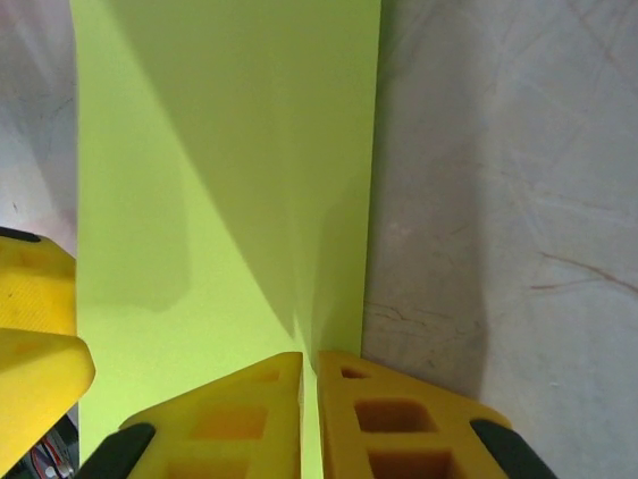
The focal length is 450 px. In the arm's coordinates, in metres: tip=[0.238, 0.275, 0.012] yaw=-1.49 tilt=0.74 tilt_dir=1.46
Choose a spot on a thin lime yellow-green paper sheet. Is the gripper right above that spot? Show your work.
Thin lime yellow-green paper sheet: at (226, 47)
Spot straight below the gripper: (318, 370)
Gap right in the picture ≈ -0.022 m
Gap up in the picture ≈ 0.066 m
Picture right, in the arm's axes = (cos(yaw), sin(yaw)) = (cos(-1.49), sin(-1.49)) = (0.081, -0.997)
Picture up, in the arm's axes = (-sin(yaw), cos(yaw)) = (0.997, 0.081)
Move = gap right * picture right + gap up * picture up = -0.022 * (0.081, -0.997) + 0.066 * (0.997, 0.081) = (0.064, 0.027) m
Target = tip + move = (0.238, 0.275) + (0.064, 0.027) = (0.302, 0.302) m
Distance to move = sqrt(0.064^2 + 0.027^2) = 0.069 m
Lined up (within 0.02 m)? 0.069 >= 0.02, so no
